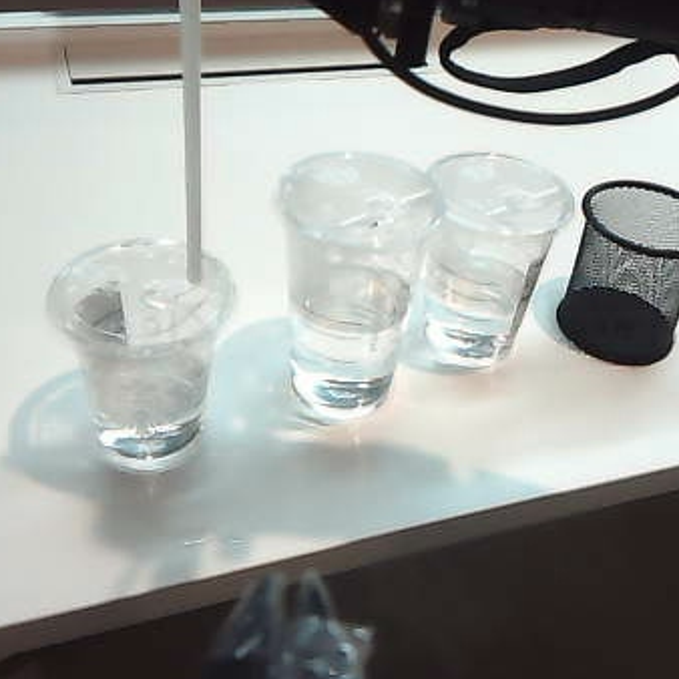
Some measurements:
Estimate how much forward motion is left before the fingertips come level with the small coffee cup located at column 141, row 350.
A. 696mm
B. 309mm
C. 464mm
B.
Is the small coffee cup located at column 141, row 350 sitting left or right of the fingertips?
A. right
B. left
B.
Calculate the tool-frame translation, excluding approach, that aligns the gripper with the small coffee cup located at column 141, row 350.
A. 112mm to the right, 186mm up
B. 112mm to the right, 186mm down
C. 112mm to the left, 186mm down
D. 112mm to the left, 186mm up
C.
